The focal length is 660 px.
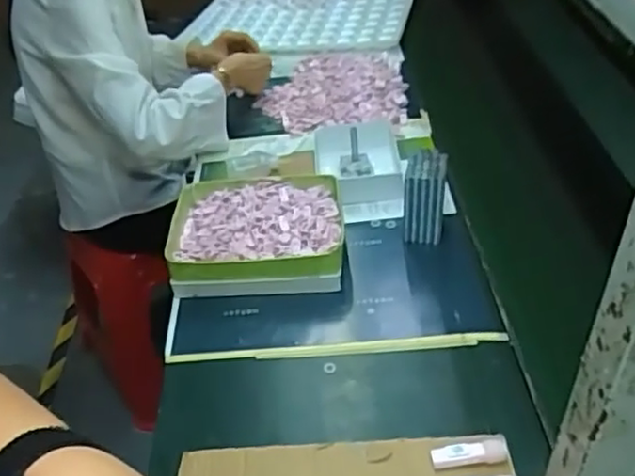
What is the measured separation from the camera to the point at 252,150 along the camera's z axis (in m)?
1.129

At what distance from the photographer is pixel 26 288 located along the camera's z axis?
6.745 feet

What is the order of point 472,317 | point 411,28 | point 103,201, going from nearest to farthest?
point 472,317
point 103,201
point 411,28

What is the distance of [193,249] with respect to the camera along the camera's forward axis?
0.899m

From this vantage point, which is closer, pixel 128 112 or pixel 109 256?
pixel 128 112

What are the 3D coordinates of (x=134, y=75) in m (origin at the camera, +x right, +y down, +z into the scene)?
(-0.289, -0.257, 1.023)

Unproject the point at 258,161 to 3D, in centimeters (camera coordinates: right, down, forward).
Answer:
(-9.8, -12.5, 107.6)

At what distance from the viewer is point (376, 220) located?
96.5 cm

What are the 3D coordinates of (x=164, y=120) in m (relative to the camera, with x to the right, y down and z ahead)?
(-0.248, -0.189, 1.047)

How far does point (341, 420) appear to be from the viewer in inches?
28.81

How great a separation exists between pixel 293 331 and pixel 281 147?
41.5cm

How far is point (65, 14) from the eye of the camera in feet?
3.300

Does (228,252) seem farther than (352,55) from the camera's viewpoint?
No

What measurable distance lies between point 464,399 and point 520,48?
1.011 m

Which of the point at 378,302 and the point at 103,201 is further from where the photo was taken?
the point at 103,201

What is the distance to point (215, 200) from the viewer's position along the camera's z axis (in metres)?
0.952

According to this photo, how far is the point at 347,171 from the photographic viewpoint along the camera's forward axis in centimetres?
102.1

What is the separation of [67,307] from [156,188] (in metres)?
0.855

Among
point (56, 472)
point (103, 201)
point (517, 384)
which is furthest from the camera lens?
point (103, 201)

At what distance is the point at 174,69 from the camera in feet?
4.545

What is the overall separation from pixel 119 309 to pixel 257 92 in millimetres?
575

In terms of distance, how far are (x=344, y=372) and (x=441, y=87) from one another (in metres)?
1.008

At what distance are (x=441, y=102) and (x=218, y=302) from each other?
3.131ft
